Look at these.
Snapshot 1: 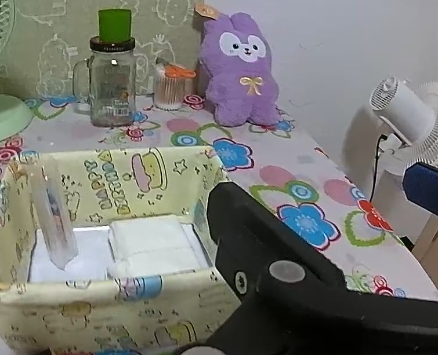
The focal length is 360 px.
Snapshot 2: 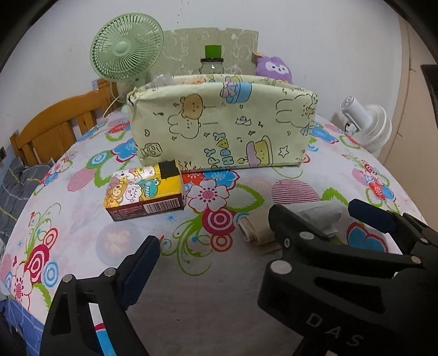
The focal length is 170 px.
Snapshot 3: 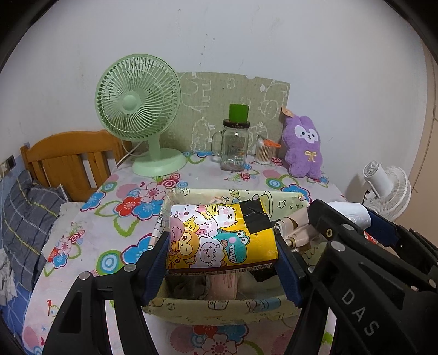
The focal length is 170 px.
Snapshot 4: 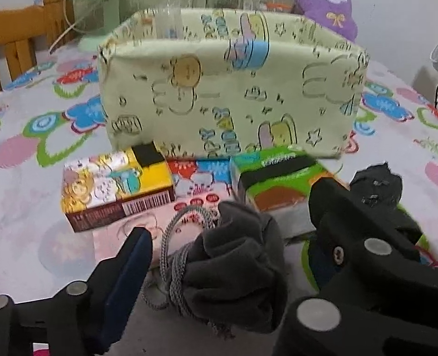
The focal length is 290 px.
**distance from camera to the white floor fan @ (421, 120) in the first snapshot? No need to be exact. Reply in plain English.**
It's roughly 73 centimeters from the lens.

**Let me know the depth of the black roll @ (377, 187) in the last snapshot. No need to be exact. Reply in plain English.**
17 centimeters from the camera.

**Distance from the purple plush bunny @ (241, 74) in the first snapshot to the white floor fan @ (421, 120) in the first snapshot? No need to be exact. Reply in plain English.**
I get 46 centimeters.

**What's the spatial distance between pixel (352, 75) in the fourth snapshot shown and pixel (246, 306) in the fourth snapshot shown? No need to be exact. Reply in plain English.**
roughly 17 centimeters

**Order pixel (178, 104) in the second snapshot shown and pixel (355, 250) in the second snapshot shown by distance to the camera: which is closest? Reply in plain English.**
The nearer one is pixel (355, 250) in the second snapshot shown.

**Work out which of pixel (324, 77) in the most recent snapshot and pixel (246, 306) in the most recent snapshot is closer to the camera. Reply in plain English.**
Pixel (246, 306) in the most recent snapshot is closer to the camera.

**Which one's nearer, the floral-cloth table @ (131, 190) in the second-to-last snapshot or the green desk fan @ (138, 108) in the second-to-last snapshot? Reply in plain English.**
It's the green desk fan.

